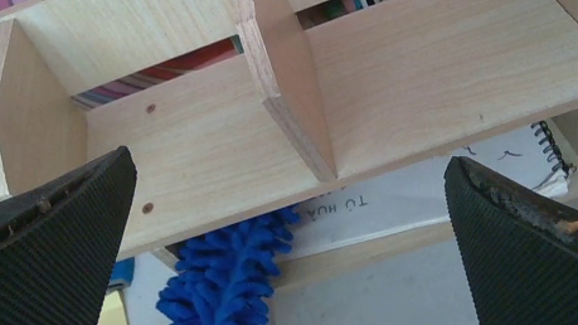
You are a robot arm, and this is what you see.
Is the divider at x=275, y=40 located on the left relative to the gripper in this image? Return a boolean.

True

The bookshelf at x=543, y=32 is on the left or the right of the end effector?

Right

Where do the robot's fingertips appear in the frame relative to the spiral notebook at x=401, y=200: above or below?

Above

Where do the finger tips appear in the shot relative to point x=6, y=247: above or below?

Above

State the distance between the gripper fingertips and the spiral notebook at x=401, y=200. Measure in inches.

11.1 in

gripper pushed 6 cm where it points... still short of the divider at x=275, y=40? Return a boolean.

True

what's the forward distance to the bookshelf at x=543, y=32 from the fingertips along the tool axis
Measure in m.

0.171 m

